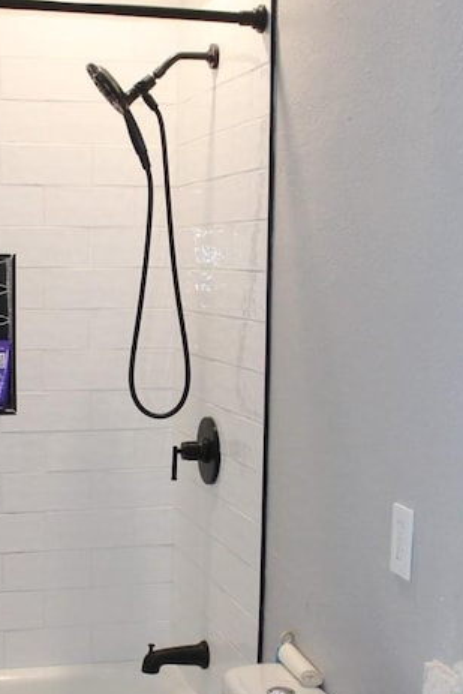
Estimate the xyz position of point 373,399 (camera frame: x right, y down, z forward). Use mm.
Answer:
(245, 92, 2090)

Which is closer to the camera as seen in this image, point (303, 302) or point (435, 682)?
point (435, 682)

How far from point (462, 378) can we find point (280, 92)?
1025 mm

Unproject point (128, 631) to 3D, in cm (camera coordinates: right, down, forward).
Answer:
(-31, 85, 353)

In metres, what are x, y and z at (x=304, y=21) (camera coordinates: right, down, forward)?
(0.14, -0.65, 2.45)

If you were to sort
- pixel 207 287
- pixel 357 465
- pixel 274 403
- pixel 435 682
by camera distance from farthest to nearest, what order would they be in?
pixel 207 287 > pixel 274 403 > pixel 357 465 > pixel 435 682

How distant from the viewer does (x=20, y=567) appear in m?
3.41

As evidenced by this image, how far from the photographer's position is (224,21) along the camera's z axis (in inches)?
105

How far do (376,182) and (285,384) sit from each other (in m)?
0.60

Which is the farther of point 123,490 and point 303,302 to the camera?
point 123,490

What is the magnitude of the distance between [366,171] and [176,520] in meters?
1.65

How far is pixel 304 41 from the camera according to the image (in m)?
2.45

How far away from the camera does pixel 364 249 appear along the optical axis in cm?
213

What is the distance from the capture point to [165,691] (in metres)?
3.36

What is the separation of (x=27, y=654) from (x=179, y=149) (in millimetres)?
1526

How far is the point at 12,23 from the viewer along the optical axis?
3.32 m

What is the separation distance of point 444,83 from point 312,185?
1.90 feet

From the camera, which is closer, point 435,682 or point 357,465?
point 435,682

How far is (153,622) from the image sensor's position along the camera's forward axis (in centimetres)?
355

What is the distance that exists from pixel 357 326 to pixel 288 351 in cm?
39

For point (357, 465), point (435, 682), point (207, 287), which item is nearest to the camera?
point (435, 682)

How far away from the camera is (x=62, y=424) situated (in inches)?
135

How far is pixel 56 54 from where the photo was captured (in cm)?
335
